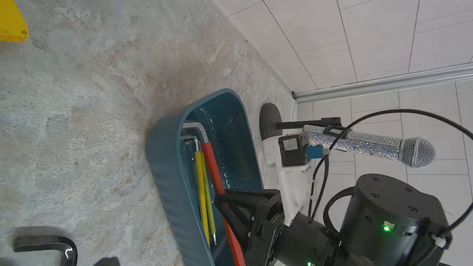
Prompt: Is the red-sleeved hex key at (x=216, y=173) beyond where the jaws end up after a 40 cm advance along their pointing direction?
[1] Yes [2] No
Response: 2

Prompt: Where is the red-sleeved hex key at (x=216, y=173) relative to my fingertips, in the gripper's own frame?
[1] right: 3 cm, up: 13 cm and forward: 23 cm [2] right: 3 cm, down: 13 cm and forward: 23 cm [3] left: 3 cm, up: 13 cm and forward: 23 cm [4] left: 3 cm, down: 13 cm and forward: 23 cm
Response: 4

